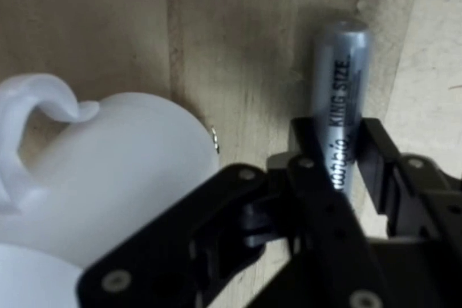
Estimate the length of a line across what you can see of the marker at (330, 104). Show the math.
Real size ≈ 1.9 cm
Opposite edges: (311, 102), (361, 108)
Size in pixels = √((361 − 311)² + (108 − 102)²) = 50 px
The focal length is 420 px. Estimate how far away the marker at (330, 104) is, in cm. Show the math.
Depth = focal length × real size ÷ size in pixels = 420 × 1.9 ÷ 50 = 16.0 cm
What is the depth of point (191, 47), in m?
0.167
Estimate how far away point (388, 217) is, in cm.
13.6
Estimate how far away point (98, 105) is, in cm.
16.5
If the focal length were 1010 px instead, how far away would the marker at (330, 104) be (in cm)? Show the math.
Depth = focal length × real size ÷ size in pixels = 1010 × 1.9 ÷ 50 = 38.4 cm
